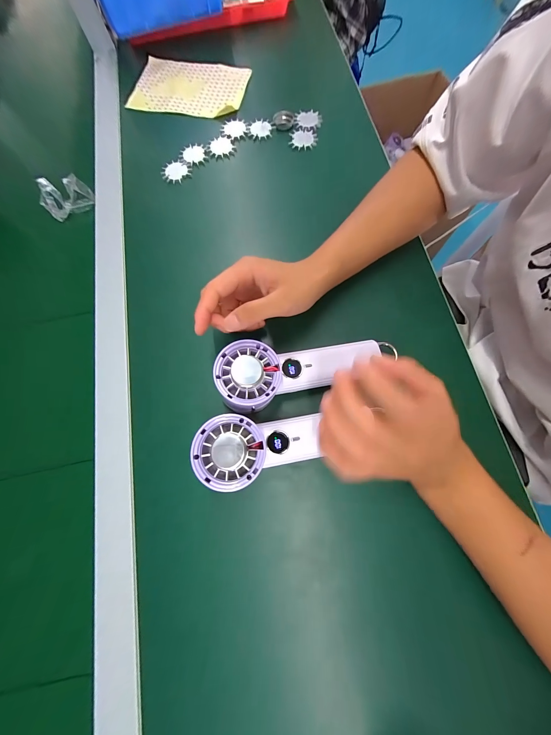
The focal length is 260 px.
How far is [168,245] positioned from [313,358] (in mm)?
375

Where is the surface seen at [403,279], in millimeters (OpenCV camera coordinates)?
(163, -113, 332)

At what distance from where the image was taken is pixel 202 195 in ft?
1.389

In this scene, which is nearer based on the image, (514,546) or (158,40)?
(514,546)

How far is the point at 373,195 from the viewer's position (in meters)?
0.312

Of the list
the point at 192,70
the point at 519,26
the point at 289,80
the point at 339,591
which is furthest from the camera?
the point at 289,80

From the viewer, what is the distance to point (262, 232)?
0.497 metres

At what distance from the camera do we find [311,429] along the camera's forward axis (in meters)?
0.254

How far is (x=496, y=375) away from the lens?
1.085ft

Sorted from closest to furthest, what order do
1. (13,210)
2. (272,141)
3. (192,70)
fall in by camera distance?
1. (272,141)
2. (192,70)
3. (13,210)

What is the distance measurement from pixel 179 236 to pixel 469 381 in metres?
0.506

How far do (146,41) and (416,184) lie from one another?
541 millimetres

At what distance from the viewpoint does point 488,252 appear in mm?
329

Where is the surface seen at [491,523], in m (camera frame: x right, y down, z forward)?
(0.173, 0.126, 0.208)

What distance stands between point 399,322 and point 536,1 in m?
0.257

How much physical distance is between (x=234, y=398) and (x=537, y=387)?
1.050 ft

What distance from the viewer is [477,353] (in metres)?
0.348

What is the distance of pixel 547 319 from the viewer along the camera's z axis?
0.235m

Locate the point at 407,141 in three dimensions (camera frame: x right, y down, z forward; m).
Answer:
(0.485, -0.832, 0.955)

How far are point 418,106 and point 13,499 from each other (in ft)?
4.969

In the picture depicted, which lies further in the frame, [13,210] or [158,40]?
[13,210]

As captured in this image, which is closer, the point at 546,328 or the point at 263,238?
the point at 546,328

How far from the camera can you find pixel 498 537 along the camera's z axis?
0.206 meters
